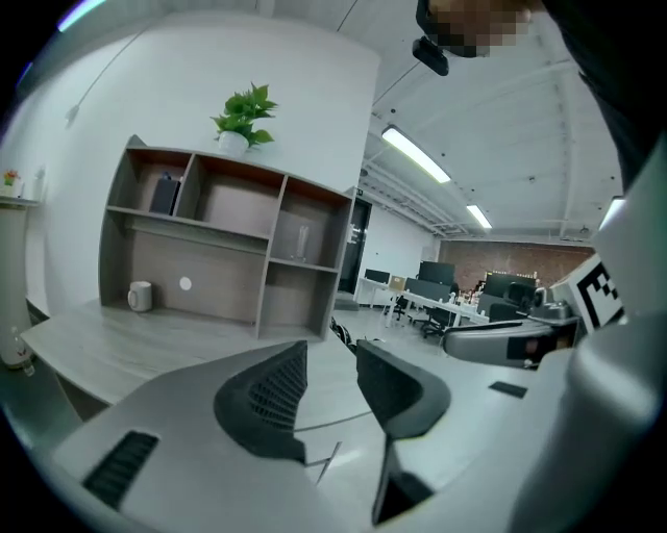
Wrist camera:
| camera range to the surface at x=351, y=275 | 380 cm |
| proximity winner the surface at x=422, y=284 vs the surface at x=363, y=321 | the surface at x=422, y=284 |
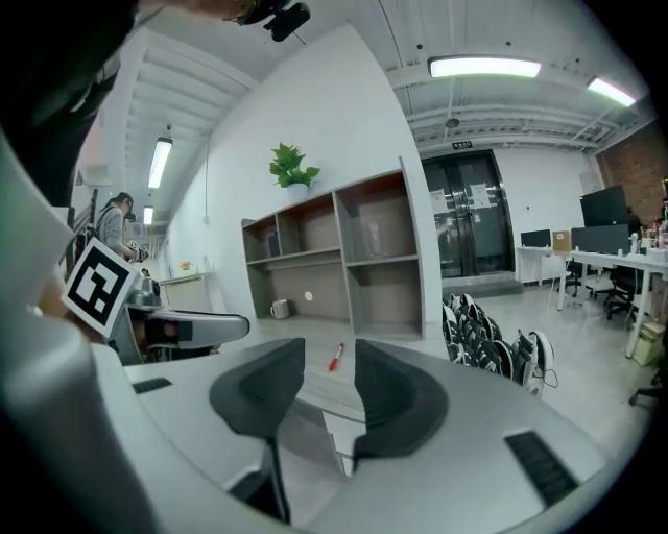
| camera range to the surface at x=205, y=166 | 141 cm |
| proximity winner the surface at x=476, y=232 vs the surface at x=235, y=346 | the surface at x=235, y=346 |
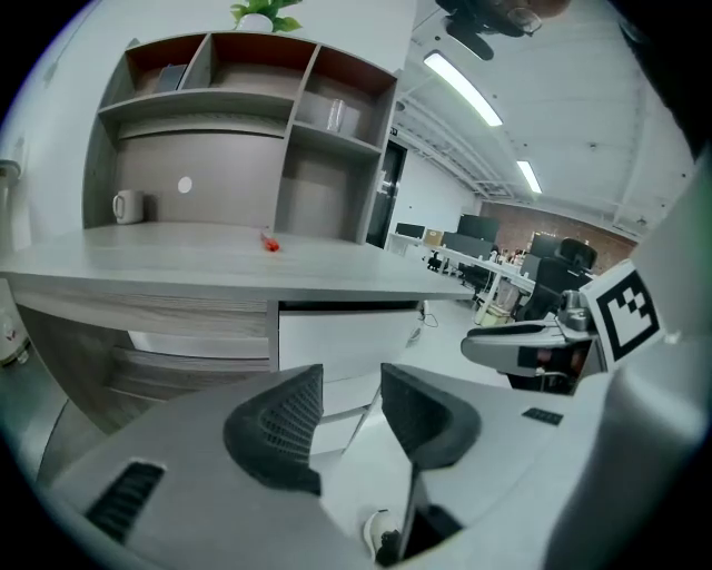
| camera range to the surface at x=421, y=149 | 271 cm |
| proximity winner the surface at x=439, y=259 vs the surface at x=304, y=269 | the surface at x=304, y=269 |
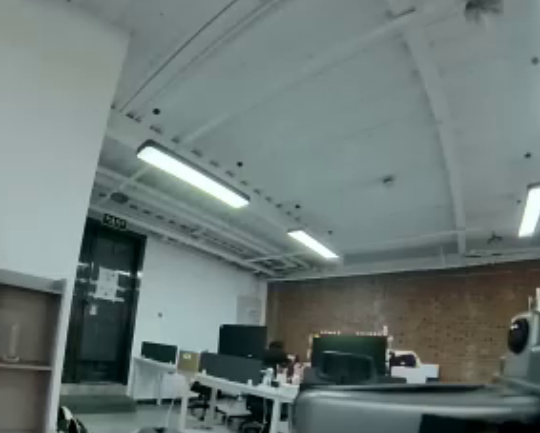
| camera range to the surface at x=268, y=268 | 582 cm |
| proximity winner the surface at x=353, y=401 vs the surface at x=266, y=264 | the surface at x=353, y=401 |
